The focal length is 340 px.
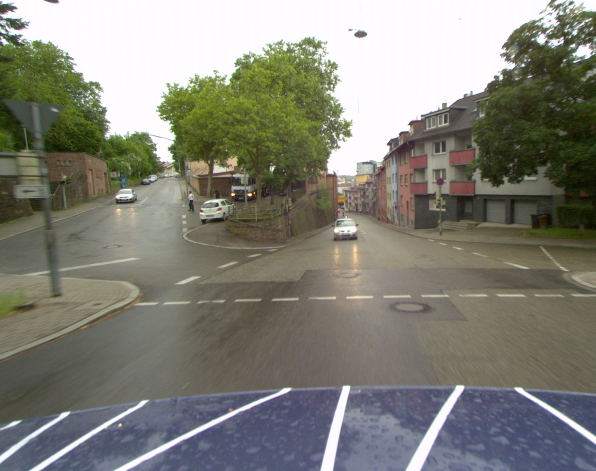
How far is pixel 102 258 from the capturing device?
49.4ft

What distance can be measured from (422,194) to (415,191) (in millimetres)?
1095

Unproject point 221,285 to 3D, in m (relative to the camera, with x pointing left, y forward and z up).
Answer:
(1.84, 8.95, -1.24)

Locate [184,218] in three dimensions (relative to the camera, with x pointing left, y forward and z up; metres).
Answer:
(8.32, 27.12, 1.35)

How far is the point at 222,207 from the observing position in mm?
24571

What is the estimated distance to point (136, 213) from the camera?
99.6ft

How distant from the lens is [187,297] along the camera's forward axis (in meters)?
7.92

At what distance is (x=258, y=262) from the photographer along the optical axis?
13.3 meters

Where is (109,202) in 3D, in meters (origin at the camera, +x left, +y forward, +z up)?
(20.33, 40.67, 3.76)

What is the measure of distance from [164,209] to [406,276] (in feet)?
91.6

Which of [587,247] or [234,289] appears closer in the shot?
[234,289]

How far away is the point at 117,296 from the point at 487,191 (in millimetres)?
26397

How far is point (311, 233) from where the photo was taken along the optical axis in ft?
116

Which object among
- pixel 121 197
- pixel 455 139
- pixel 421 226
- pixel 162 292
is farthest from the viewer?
pixel 121 197

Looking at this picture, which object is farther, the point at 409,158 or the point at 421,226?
the point at 409,158

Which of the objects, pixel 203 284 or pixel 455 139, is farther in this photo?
pixel 455 139

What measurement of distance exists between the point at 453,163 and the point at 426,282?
24.2 meters

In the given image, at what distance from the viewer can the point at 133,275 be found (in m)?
11.2

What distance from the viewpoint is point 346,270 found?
34.0ft

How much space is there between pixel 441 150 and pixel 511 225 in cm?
1005

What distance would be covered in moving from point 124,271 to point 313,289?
24.0 ft

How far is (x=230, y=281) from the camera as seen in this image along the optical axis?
9.47 m

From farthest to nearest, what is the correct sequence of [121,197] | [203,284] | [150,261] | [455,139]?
[121,197], [455,139], [150,261], [203,284]
